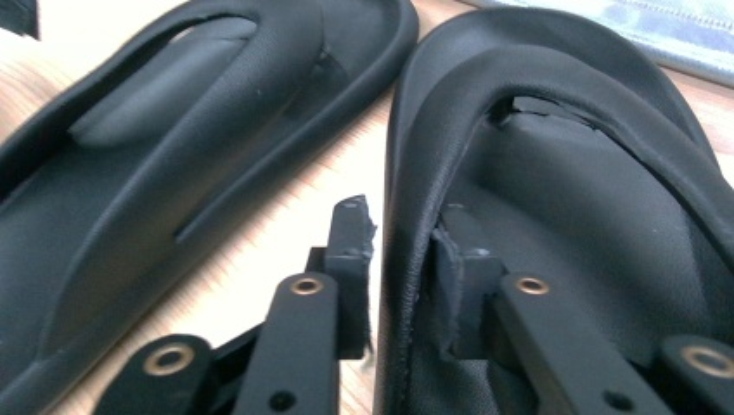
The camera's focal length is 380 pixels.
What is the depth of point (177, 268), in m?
0.15
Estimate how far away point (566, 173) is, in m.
0.14
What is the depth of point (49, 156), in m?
0.17
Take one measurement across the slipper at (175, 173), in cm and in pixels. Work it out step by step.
Physical size ≈ 8.7 cm
Opposite edges: (86, 78), (228, 230)
Size in pixels = √((228 - 86)² + (230 - 78)²) = 208 px
